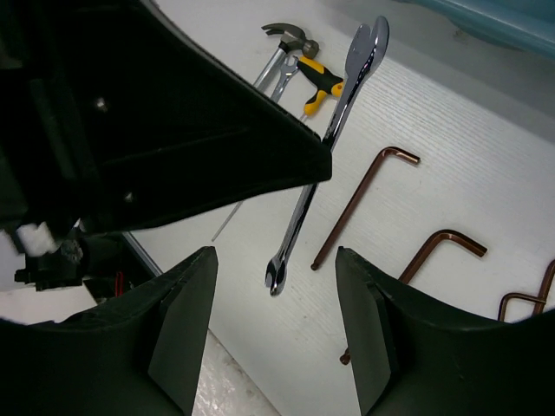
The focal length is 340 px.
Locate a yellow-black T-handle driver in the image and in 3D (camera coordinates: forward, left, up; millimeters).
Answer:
(319, 78), at (386, -51, 145)

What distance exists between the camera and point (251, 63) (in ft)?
1.47

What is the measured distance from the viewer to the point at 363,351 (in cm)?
10.1

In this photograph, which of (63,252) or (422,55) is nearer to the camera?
(422,55)

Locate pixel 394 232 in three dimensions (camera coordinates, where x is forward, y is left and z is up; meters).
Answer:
(0.346, -0.121, -0.026)

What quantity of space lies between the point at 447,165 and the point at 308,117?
0.528ft

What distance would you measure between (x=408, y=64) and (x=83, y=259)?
0.46 meters

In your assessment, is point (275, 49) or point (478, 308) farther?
point (275, 49)

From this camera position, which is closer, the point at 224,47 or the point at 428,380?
the point at 428,380

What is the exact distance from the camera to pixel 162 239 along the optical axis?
489 millimetres

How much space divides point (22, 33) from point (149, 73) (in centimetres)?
2.9

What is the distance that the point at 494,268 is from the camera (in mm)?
304

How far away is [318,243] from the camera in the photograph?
38.2 centimetres

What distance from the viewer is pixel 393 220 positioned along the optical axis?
0.35 metres

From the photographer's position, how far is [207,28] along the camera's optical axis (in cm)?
48.8

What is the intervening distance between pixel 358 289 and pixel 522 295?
26.6 centimetres

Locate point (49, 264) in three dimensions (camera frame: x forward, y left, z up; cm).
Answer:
(40.4, 26.8, -6.9)

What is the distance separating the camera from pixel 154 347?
7.7 centimetres
